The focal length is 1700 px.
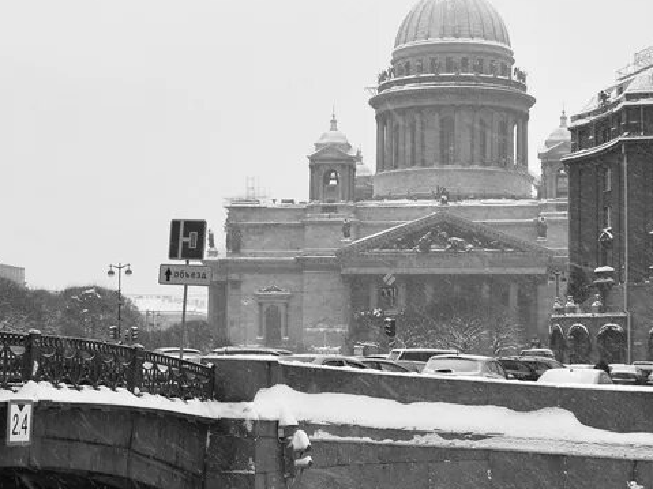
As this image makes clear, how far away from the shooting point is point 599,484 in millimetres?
29193

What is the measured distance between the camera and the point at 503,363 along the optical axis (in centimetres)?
4788

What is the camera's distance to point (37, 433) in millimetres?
21260

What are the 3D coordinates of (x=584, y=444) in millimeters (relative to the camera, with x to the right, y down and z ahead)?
(4406, 3431, 29265)

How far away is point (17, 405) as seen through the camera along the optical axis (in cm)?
2043

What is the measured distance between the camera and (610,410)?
29.7 meters

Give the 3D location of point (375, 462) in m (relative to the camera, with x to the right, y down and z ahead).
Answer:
(0.79, 3.52, 27.46)

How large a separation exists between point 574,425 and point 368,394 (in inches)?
158

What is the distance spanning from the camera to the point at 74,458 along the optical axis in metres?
22.0

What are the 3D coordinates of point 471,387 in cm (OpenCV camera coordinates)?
(248, 246, 2927)

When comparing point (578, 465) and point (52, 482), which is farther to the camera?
point (578, 465)

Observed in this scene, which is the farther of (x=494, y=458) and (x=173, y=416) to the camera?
(x=494, y=458)

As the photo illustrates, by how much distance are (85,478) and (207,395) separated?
2575mm

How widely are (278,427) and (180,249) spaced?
9.93 feet

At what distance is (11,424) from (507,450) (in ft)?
36.5

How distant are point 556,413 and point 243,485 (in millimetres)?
7309

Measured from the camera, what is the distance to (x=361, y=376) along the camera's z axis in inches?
1095

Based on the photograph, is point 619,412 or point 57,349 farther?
point 619,412

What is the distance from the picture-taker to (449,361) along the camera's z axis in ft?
130

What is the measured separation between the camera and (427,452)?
92.8 feet

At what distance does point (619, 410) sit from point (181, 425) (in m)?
8.92
